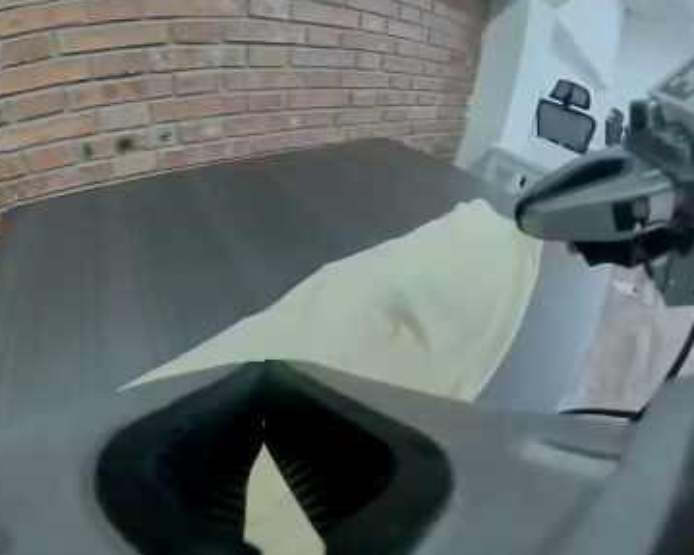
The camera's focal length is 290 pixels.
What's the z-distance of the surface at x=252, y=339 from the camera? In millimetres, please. Roughly 288 mm.
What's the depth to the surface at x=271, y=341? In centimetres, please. 29.8 cm, roughly.
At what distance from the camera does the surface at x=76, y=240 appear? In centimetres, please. 35.0 cm.
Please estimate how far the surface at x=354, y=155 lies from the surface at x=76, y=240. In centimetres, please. The distance is about 73.8 cm.
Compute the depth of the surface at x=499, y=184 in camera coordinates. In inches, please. The surface at x=499, y=184 sits about 53.3 in away.
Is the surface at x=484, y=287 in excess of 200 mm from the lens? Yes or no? yes
